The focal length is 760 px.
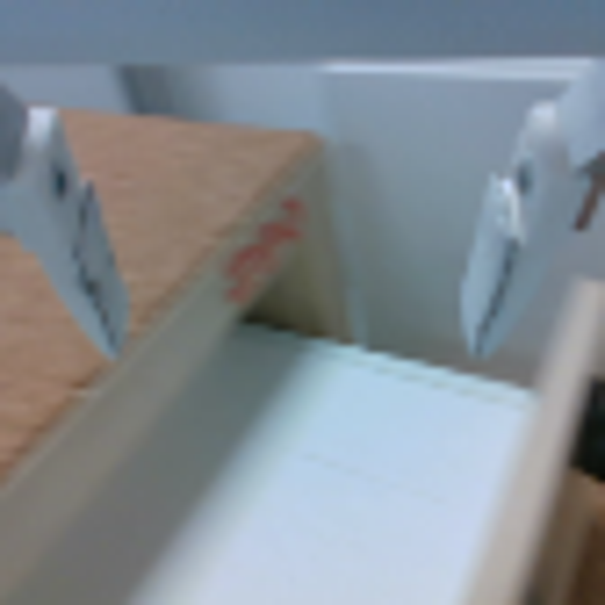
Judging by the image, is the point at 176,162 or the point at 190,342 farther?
the point at 176,162

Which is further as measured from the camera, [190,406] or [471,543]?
[190,406]

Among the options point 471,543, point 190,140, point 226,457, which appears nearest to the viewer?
point 471,543

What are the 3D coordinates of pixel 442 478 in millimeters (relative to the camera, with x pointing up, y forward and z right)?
(-79, 343, 60)

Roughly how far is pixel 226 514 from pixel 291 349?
0.377 feet

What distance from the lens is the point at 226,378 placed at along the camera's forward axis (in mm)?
417

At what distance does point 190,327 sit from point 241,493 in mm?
82

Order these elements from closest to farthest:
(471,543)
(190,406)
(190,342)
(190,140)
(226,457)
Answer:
(471,543) < (190,342) < (226,457) < (190,406) < (190,140)

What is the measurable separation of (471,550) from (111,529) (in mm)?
160

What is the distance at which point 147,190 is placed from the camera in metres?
0.399

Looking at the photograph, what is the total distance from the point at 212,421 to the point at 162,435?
0.026 m

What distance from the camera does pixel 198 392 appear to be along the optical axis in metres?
0.411

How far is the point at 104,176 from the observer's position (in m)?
0.420

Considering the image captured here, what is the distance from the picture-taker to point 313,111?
57.8 centimetres

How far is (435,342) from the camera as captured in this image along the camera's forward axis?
52.0 centimetres

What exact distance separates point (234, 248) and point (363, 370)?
102 millimetres

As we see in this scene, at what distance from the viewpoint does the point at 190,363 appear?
0.336 metres

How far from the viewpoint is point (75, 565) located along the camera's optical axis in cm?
33.5

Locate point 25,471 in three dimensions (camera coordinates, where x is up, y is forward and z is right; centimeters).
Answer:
(-5.9, 26.9, -10.0)

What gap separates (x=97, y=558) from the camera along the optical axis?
336mm

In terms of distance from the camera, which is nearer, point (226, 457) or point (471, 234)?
point (226, 457)

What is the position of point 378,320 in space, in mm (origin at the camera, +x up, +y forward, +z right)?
(-12, 533, 48)

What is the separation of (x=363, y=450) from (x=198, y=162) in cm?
17.9
